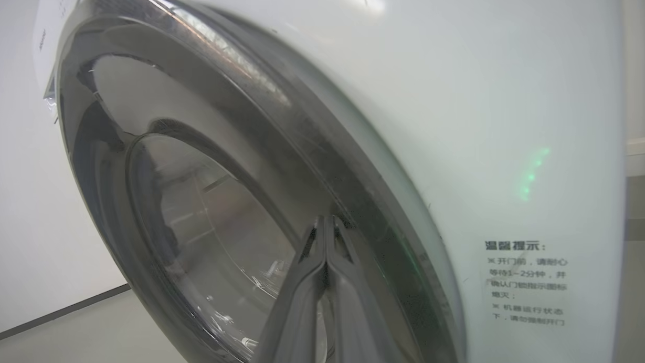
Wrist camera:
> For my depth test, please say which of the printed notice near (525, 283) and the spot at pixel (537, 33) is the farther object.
the printed notice near (525, 283)
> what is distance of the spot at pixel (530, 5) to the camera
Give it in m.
0.065 meters
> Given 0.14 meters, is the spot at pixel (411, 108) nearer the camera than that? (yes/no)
yes
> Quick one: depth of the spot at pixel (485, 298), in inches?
3.9 inches
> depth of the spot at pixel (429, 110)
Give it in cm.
8.6 centimeters
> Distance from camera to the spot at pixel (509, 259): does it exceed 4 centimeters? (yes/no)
yes
